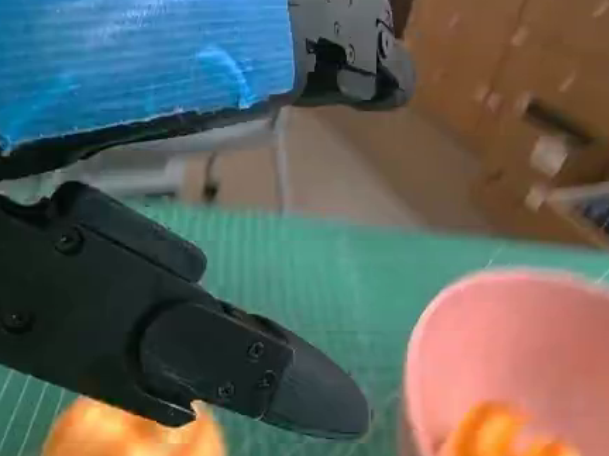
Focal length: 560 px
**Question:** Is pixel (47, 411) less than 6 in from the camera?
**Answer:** Nope

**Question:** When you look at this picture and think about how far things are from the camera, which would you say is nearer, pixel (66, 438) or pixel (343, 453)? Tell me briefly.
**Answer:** Pixel (66, 438), it seems.

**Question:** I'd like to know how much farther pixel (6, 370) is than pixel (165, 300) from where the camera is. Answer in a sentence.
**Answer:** Pixel (6, 370) is 7.7 in farther back.

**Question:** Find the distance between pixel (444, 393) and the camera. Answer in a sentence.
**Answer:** It's 11.2 in away.

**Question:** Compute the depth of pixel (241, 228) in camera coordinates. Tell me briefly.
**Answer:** Roughly 16.7 in from the viewpoint.

